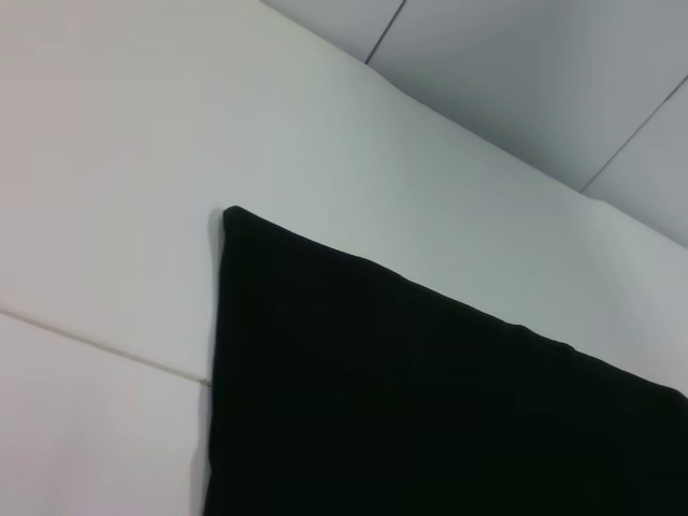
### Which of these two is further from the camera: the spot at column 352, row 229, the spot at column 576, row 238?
Comparing how far the spot at column 352, row 229 and the spot at column 576, row 238 are from the camera, the farther is the spot at column 576, row 238.

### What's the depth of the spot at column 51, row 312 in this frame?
The distance between the camera and the spot at column 51, row 312 comes out to 292mm.

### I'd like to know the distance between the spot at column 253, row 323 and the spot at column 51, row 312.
The Euclidean distance from the spot at column 253, row 323 to the spot at column 51, row 312 measures 101mm.

